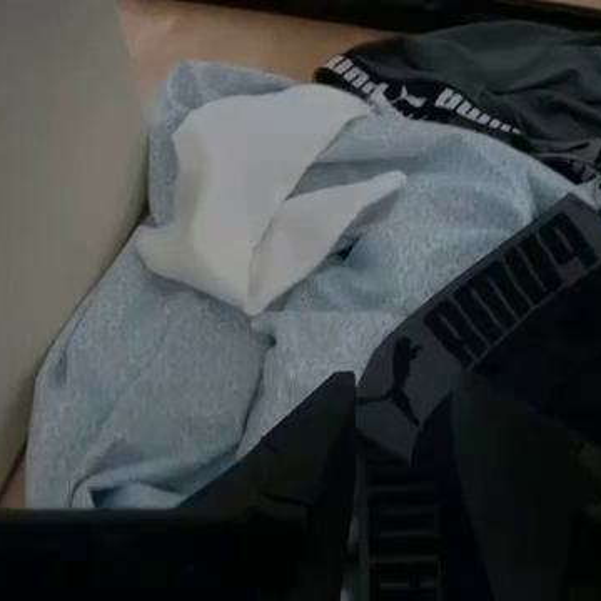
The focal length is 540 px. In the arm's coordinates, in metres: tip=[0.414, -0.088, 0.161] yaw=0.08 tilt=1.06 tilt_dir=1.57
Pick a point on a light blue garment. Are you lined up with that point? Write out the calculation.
Light blue garment: at (189, 349)
Where the gripper would land if it went straight down: (338, 576)
Error right in the picture ≈ -0.076 m
Error up in the picture ≈ 0.096 m
Picture right, in the arm's axes = (cos(yaw), sin(yaw)) = (cos(0.08), sin(0.08)) = (0.997, 0.080)
Picture up, in the arm's axes = (-sin(yaw), cos(yaw)) = (-0.080, 0.997)
Move = error right * picture right + error up * picture up = -0.076 * (0.997, 0.080) + 0.096 * (-0.080, 0.997) = (-0.083, 0.090) m
Goal = tip + move = (0.414, -0.088) + (-0.083, 0.090) = (0.331, 0.002) m
Length of the move = sqrt((-0.083)^2 + 0.090^2) = 0.122 m
Lined up (within 0.02 m)? 0.122 >= 0.02, so no
